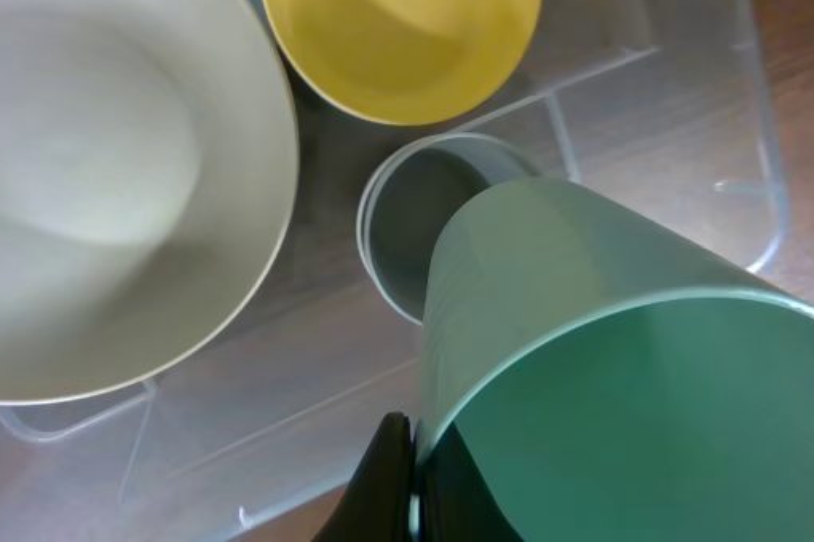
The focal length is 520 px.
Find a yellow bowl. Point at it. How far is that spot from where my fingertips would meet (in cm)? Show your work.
Where the fingertips would meet: pixel (418, 439), depth ≈ 9.5 cm
Yellow bowl: pixel (401, 39), depth ≈ 25.8 cm
Ahead = object depth - fingertip depth = 25.8 - 9.5 = 16.3 cm
Right of the fingertips ≈ -1.0 cm
Down from the fingertips ≈ -14.2 cm
Distance = √(ahead² + right² + down²) = √(16.3² + (-1.0)² + (-14.2)²) = 21.6 cm
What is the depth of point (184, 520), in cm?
31.9
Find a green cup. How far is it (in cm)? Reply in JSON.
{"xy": [664, 399], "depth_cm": 14.2}
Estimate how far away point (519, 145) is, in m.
0.312
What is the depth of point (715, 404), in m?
0.130
